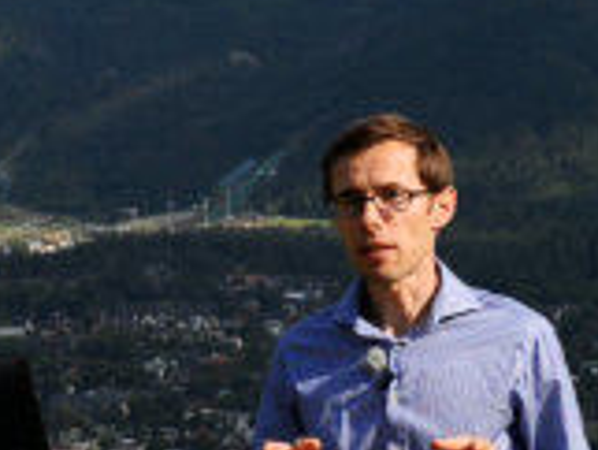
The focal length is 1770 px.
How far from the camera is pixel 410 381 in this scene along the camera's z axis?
12.9 feet

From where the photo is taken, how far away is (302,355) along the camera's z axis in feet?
13.4

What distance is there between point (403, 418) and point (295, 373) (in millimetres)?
299

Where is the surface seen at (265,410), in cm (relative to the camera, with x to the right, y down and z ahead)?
(-8, 43, 409)

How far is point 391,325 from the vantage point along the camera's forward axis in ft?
13.4

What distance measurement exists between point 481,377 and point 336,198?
0.51 metres

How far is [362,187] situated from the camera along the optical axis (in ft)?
12.9

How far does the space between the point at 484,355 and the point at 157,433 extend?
235ft

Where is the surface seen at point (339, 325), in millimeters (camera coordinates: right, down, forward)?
(91, 229, 4059)

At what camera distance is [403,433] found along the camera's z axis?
3929 millimetres

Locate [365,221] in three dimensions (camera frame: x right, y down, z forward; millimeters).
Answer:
(145, -8, 3926)

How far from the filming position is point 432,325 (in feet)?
13.0

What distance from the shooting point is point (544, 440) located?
13.1 feet

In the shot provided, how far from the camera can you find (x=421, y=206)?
13.1ft

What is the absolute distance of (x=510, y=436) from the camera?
13.3 feet

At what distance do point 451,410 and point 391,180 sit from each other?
52 centimetres
